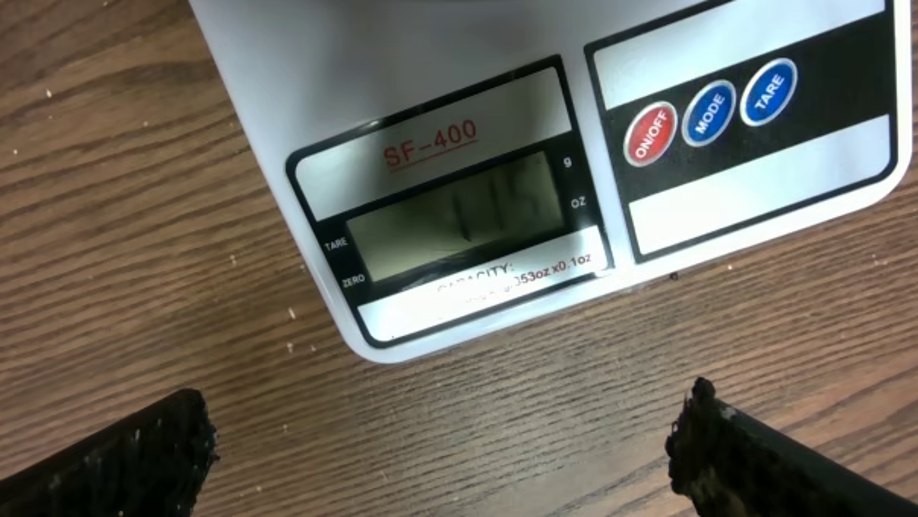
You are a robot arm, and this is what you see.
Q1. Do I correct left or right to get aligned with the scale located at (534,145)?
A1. right

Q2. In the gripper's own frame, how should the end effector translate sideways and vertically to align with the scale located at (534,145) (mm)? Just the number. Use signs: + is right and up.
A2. [20, 42]

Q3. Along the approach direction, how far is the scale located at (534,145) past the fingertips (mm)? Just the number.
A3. 44

